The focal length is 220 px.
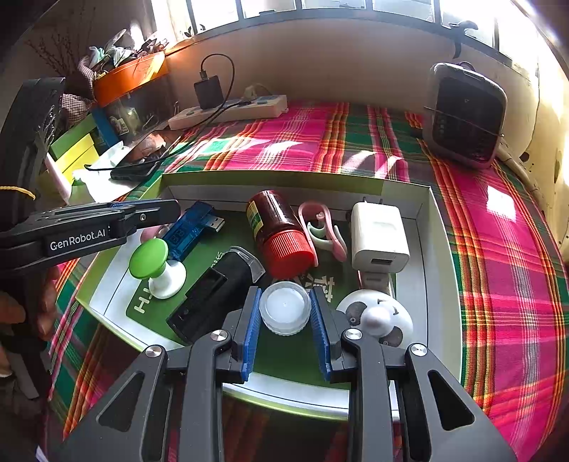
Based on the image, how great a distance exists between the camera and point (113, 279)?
145 mm

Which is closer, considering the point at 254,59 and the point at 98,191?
the point at 98,191

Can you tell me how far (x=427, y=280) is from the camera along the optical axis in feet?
0.403

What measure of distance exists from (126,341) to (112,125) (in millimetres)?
628

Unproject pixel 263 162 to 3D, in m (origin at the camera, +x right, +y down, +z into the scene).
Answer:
(-0.022, -0.087, 0.241)

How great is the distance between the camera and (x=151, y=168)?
10.44 inches

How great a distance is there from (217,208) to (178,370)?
6.01 inches

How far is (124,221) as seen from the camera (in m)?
0.098

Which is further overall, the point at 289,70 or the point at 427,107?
the point at 289,70

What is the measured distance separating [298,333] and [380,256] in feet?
0.208

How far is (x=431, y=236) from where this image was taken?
0.414 feet

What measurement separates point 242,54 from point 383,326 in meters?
0.555

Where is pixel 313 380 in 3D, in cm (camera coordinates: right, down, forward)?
(1.7, 7.6, 9.9)

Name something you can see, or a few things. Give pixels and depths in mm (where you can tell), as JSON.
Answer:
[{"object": "small clear round container", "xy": [285, 311]}, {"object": "blue USB tester", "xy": [192, 227], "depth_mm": 164}, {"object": "pink clip", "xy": [322, 227], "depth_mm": 149}, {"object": "white charger", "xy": [377, 235], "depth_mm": 116}, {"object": "green-topped knob", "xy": [149, 258], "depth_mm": 126}, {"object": "box", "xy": [270, 178], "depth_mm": 168}]

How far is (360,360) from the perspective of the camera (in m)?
0.063

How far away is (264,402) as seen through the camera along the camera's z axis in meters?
0.069

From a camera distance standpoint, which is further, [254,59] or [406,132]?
[254,59]

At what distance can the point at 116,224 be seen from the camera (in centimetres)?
9.2
